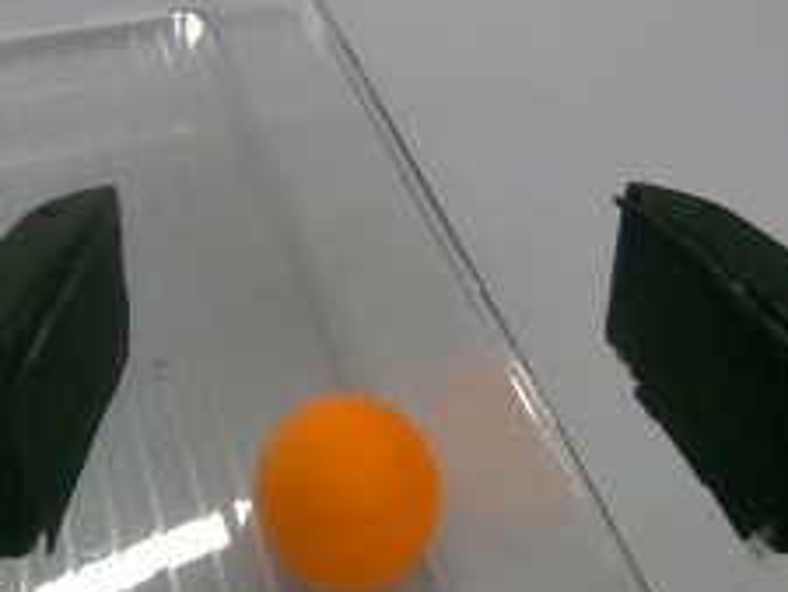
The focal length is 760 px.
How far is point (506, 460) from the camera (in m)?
0.14
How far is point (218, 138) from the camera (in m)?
0.25
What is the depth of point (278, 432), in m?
0.16
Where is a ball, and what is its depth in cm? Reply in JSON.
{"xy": [344, 492], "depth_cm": 14.8}
